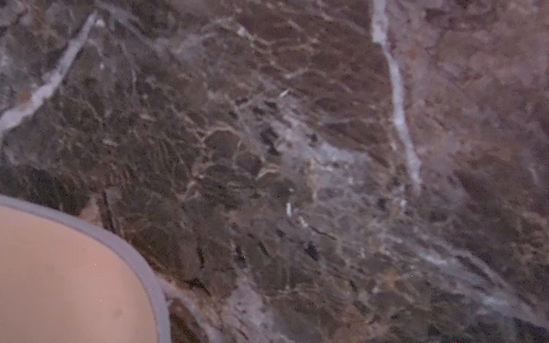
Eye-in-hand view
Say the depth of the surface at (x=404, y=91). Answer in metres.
Maybe 0.134 m.
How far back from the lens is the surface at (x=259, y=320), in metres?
Roughly 0.113 m.
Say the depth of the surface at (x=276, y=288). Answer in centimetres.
11.6 cm or so.
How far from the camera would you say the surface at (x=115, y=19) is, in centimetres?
12.1 cm from the camera.
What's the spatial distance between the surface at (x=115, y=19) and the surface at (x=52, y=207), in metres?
~0.057 m
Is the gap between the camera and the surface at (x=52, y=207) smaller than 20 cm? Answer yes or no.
Yes
